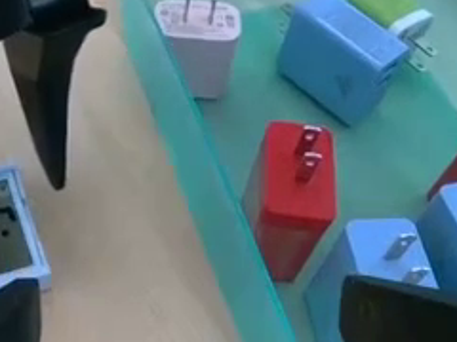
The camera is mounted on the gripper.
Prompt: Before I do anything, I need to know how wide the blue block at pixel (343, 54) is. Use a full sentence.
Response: To fit around the blue block at pixel (343, 54), the fingers should spread 2.3 in.

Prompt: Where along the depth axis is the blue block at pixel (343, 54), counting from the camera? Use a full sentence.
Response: Judging by eye, the blue block at pixel (343, 54) is 12.0 in from the camera.

